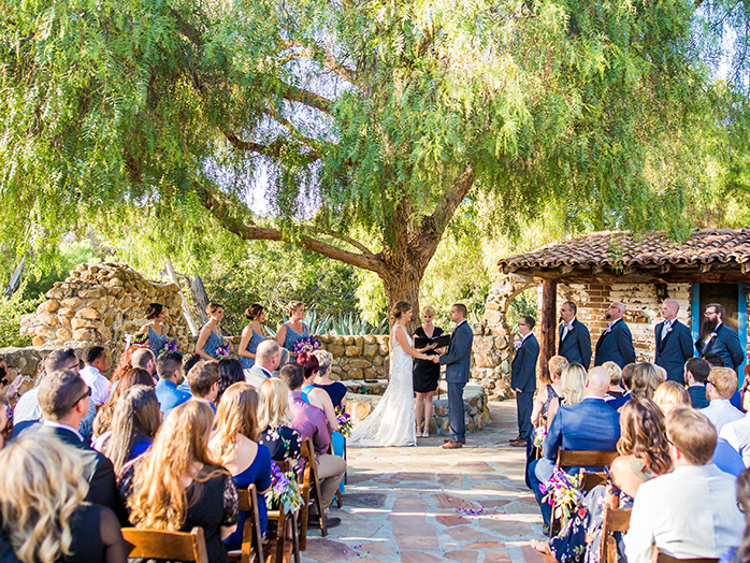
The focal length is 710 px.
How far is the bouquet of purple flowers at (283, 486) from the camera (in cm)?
411.3
